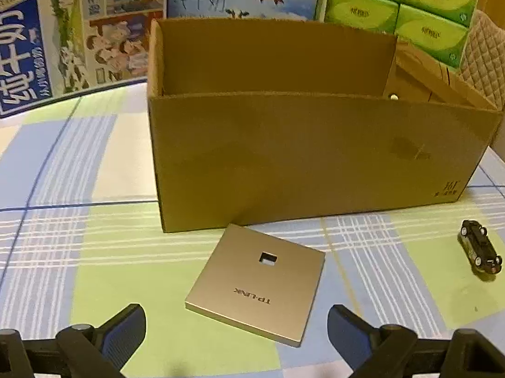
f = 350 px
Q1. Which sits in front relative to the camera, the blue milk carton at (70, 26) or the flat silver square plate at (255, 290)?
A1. flat silver square plate

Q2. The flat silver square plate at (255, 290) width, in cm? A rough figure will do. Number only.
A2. 9

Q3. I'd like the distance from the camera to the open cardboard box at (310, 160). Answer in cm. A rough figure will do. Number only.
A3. 26

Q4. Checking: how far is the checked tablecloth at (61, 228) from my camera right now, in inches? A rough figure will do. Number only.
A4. 11

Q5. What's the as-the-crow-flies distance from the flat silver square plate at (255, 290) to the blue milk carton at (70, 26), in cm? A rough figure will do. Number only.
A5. 42

